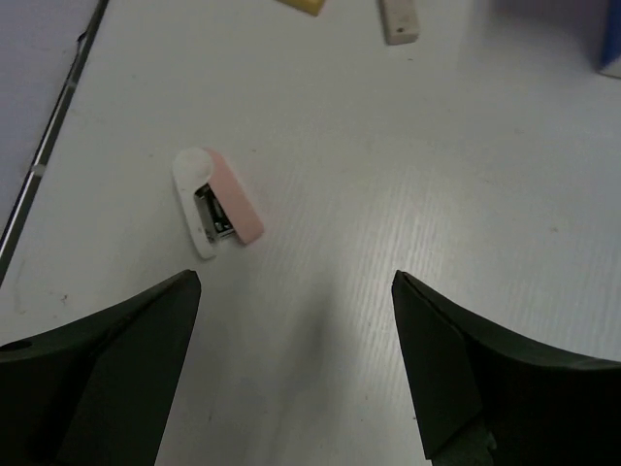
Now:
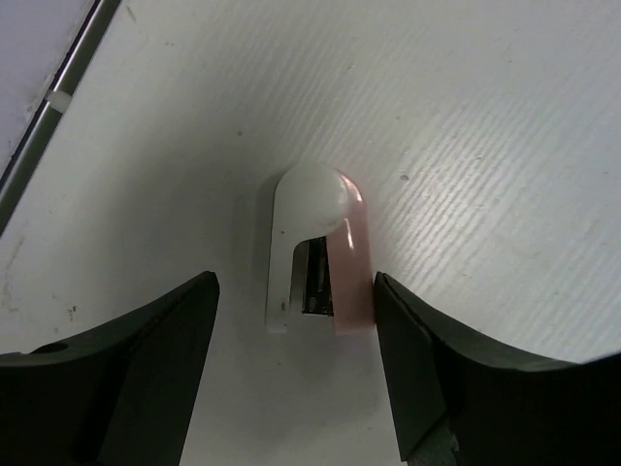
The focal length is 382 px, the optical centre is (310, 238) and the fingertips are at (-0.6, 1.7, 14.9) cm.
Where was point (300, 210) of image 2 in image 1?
[186, 173]
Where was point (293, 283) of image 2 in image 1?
[201, 218]
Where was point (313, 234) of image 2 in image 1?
[200, 184]
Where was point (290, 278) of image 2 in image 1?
[198, 215]
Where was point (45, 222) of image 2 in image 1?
[38, 245]
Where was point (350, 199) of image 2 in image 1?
[212, 157]
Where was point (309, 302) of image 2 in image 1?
[216, 226]
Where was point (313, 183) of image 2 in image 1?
[189, 156]
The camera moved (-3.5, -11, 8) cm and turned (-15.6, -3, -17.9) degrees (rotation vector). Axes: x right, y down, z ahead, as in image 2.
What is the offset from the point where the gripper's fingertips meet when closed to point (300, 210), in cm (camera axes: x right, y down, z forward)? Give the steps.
Same point in image 1: (186, 173)
Lens distortion: small
Without the rotation = (186, 173) rotated by (15.6, 3, 17.9) degrees = (241, 25)
Shift in y = 25 - 210 = -185 px
Pixels from centre = 25 - 238 = -213 px
Depth = (focal length * move down - pixels from centre * move ahead) / shift = (382 * (-11) - (-213) * 8) / (-185) = (-4202 - (-1704)) / (-185) = -2498 / (-185) = 13.5 cm
Right of the camera = (x - centre x) * depth / focal length = (300 - 310) * 13.5 / 382 = -0.4 cm
Down from the camera = (y - centre y) * depth / focal length = (210 - 238) * 13.5 / 382 = -1.0 cm
Offset = (right, down, depth) - fingertips = (-0.4, -1.0, 13.5) - (-0.6, 1.7, 14.9) = (0.2, -2.7, -1.4) cm
Between the fingers? no
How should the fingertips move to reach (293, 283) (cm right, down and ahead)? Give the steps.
Same point in image 1: (201, 218)
Lens distortion: small
Without the rotation = (201, 218) rotated by (15.6, 3, 17.9) degrees = (245, 80)
Shift in y = 80 - 283 = -203 px
Pixels from centre = 80 - 238 = -158 px
Depth = (focal length * move down - pixels from centre * move ahead) / shift = (382 * (-11) - (-158) * 8) / (-203) = (-4202 - (-1264)) / (-203) = -2938 / (-203) = 14.5 cm
Right of the camera = (x - centre x) * depth / focal length = (293 - 310) * 14.5 / 382 = -0.6 cm
Down from the camera = (y - centre y) * depth / focal length = (283 - 238) * 14.5 / 382 = 1.7 cm
Offset = (right, down, depth) - fingertips = (-0.6, 1.7, 14.5) - (-0.6, 1.7, 14.9) = (0.0, 0.0, -0.4) cm
Between the fingers? yes
